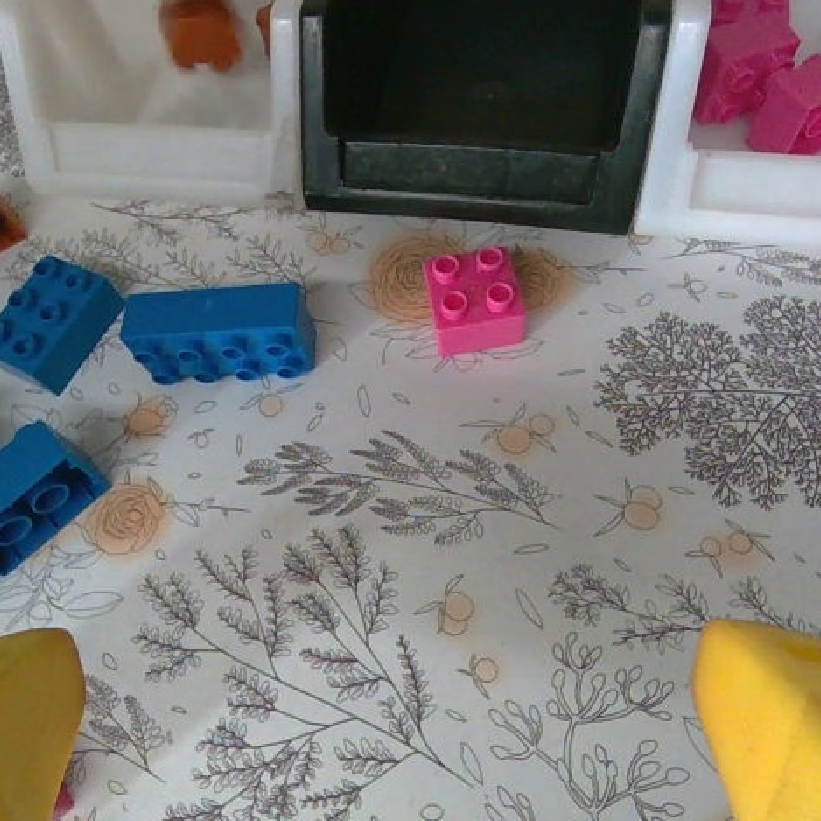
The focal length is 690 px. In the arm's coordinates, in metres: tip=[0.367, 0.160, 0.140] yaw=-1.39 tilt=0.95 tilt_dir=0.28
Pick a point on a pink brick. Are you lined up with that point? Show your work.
Pink brick: pixel (475, 298)
Spot straight below the gripper: (441, 721)
Offset right in the image ≈ 0.021 m
Offset up in the image ≈ 0.133 m
Image right, in the arm's axes = (cos(yaw), sin(yaw)) = (cos(-1.39), sin(-1.39)) = (0.180, -0.984)
Image up, in the arm's axes = (-sin(yaw), cos(yaw)) = (0.984, 0.180)
Move = offset right · image right + offset up · image up = 0.021 · (0.180, -0.984) + 0.133 · (0.984, 0.180) = (0.135, 0.003) m
Goal = tip + move = (0.367, 0.160) + (0.135, 0.003) = (0.502, 0.163) m
Distance to move = √(0.135² + 0.003²) = 0.135 m
Lined up (within 0.02 m)? 0.135 ≥ 0.02, so no
